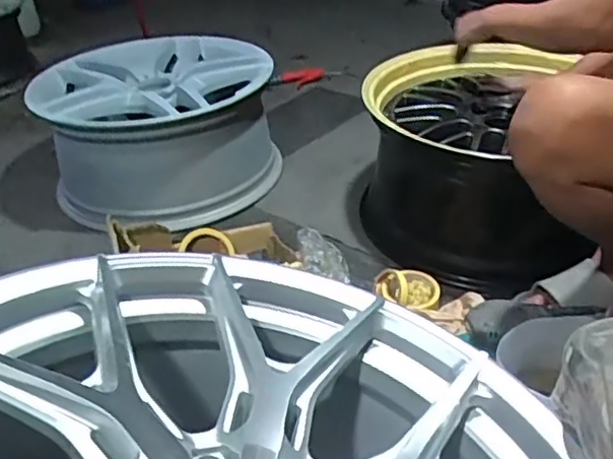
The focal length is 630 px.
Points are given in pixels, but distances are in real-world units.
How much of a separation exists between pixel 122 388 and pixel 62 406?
4.8 cm

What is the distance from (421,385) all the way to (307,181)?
3.196 feet

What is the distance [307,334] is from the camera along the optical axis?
698 millimetres

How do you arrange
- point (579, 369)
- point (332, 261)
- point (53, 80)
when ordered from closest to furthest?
1. point (579, 369)
2. point (332, 261)
3. point (53, 80)

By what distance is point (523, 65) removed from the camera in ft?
4.37

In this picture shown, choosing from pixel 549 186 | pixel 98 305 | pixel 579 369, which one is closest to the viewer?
pixel 579 369

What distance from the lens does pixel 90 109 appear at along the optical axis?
1.24m

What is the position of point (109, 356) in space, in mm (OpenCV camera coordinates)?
(-170, 110, 546)

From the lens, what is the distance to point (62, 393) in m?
0.49

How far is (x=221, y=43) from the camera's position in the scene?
1570 mm

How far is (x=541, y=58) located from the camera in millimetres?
1298

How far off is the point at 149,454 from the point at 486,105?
99.2cm

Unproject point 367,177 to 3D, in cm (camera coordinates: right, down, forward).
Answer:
(13.4, -11.4, 137.7)

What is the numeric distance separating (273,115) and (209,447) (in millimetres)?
1414

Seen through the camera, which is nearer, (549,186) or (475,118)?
(549,186)

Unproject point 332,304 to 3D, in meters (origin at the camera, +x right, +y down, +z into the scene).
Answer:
(0.028, 0.082, 0.692)

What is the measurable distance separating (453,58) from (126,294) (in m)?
0.95

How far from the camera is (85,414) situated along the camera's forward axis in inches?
19.49

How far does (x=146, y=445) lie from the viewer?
0.48 meters

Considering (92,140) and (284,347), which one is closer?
(284,347)

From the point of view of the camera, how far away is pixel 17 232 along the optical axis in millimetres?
1343

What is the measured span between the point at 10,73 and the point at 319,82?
105.0cm

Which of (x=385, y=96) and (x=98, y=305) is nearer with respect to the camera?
(x=98, y=305)
